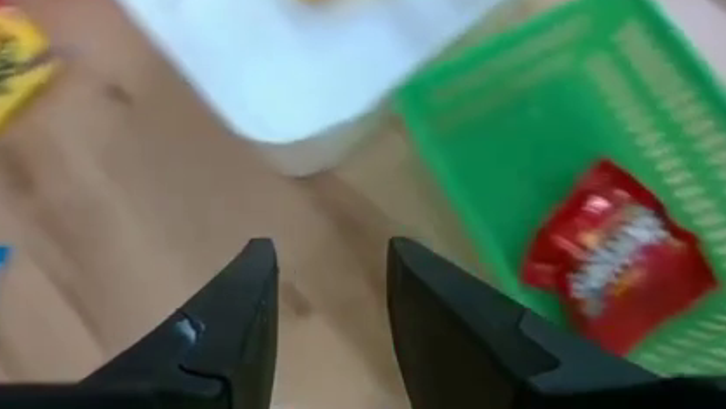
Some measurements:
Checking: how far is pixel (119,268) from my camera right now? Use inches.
10.4 inches

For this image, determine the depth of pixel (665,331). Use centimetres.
25.8 centimetres

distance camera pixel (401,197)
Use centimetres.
27.6 centimetres

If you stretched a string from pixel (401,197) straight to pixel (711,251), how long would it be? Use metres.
0.135 metres

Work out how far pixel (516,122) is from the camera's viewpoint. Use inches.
11.0 inches

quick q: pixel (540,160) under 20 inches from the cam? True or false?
true

